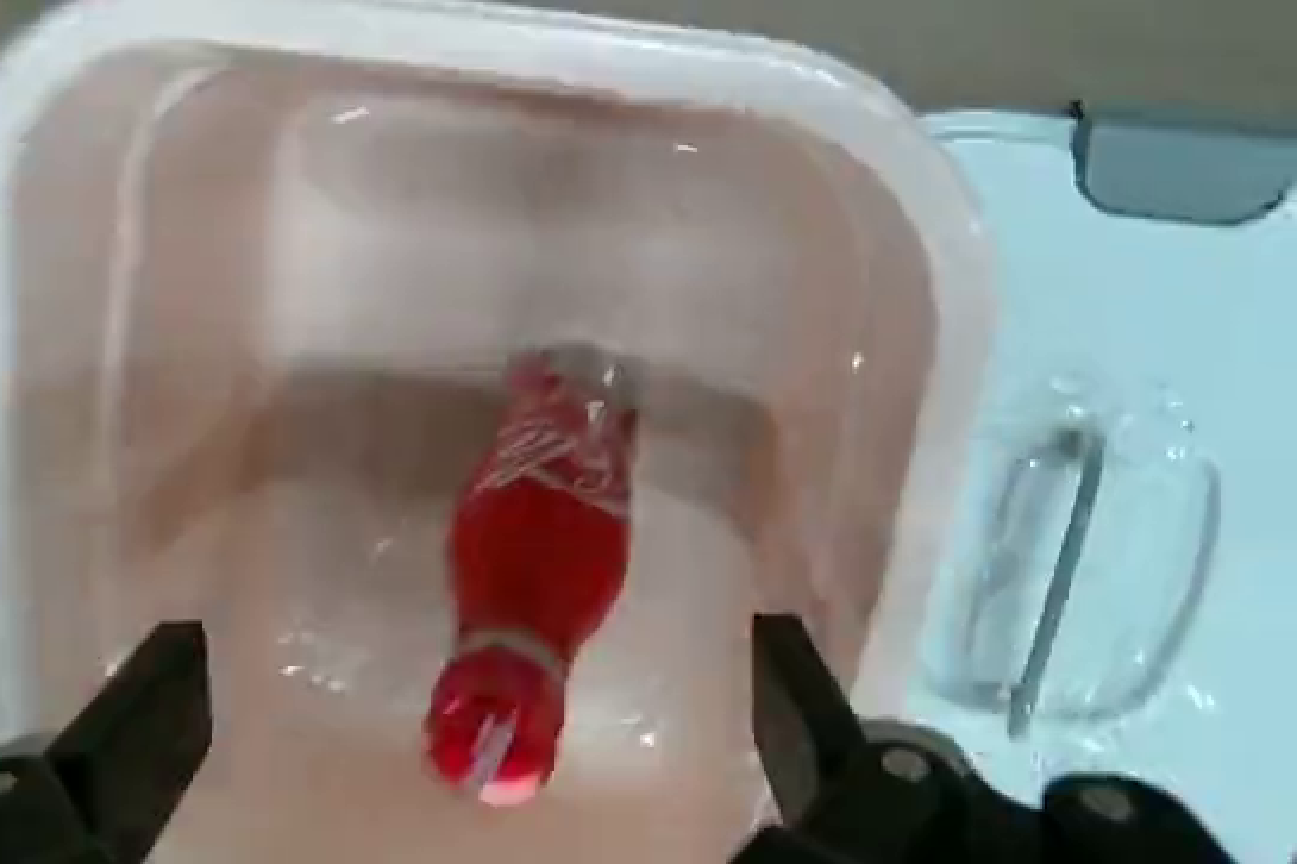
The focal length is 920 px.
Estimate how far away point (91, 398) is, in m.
0.258
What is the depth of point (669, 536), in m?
0.362
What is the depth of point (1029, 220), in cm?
31.2
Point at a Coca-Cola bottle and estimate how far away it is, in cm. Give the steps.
Pixel: (539, 551)
Edges: (447, 552), (616, 594)
Size in the image = sqrt((616 - 447)^2 + (594 - 552)^2) = 174 px
Physical size: about 4.6 cm
Depth = focal length * physical size / size in the image = 920 * 4.6 / 174 = 24.3 cm
